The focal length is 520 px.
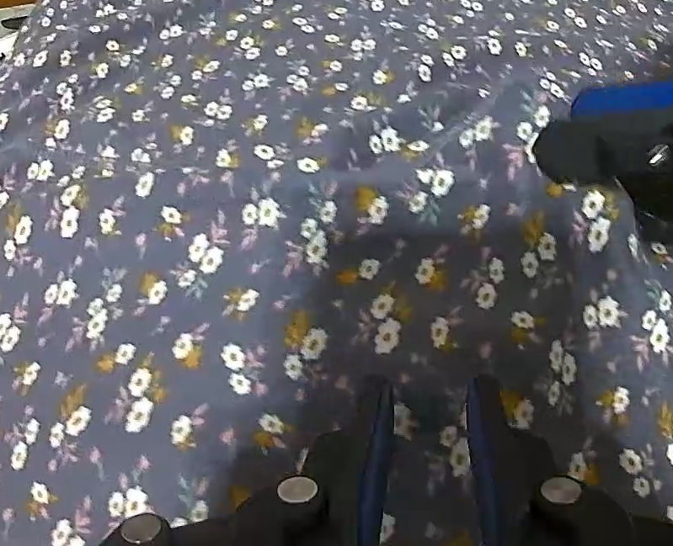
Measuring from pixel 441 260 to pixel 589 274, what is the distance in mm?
46

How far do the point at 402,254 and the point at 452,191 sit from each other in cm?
2.5

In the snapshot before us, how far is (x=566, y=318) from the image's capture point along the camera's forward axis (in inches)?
5.55

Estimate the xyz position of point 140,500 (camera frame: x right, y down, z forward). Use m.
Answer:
(-0.055, 0.060, 0.122)

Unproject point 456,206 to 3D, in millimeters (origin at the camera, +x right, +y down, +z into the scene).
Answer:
(37, -21, 156)

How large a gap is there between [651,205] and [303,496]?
0.534ft

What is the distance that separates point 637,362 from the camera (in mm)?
134

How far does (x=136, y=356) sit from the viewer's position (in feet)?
0.479

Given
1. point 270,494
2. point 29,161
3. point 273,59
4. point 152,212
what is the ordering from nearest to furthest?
point 270,494 < point 152,212 < point 29,161 < point 273,59

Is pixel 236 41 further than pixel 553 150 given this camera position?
Yes

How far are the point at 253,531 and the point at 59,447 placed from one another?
9.0 cm

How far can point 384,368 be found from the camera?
0.141 metres

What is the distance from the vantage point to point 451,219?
0.514ft

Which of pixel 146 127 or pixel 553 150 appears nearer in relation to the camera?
pixel 553 150

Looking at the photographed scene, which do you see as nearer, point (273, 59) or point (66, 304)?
point (66, 304)

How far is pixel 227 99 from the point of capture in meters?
0.210

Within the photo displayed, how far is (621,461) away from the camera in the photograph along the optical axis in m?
0.118

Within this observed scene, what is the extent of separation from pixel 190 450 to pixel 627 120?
0.485 ft

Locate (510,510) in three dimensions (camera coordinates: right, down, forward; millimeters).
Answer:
(27, 39, 75)

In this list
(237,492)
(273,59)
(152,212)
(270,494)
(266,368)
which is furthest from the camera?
(273,59)

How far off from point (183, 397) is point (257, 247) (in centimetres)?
5.3

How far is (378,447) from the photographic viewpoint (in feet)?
0.311

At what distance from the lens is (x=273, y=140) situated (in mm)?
194
